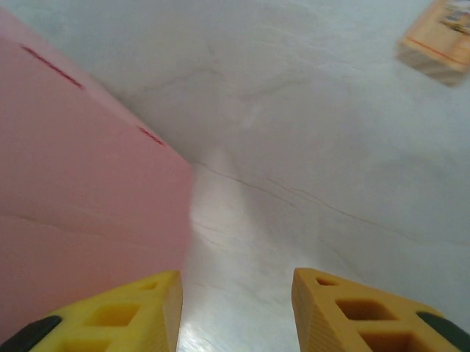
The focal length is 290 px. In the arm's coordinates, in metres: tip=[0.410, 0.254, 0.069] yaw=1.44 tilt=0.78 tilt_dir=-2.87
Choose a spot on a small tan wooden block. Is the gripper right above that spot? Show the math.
Small tan wooden block: at (435, 47)
Spot straight below the gripper: (276, 272)
Gap right in the image ≈ 0.076 m
Gap up in the image ≈ 0.092 m
Image right, in the arm's axes = (cos(yaw), sin(yaw)) = (cos(1.44), sin(1.44)) = (0.130, 0.991)
Image up, in the arm's axes = (-sin(yaw), cos(yaw)) = (-0.991, 0.130)
Move = gap right × image right + gap up × image up = 0.076 × (0.130, 0.991) + 0.092 × (-0.991, 0.130) = (-0.081, 0.087) m
Target = tip + move = (0.410, 0.254) + (-0.081, 0.087) = (0.329, 0.341) m
Distance to move = √((-0.081)² + 0.087²) = 0.119 m
Lined up (within 0.02 m)? 0.119 ≥ 0.02, so no
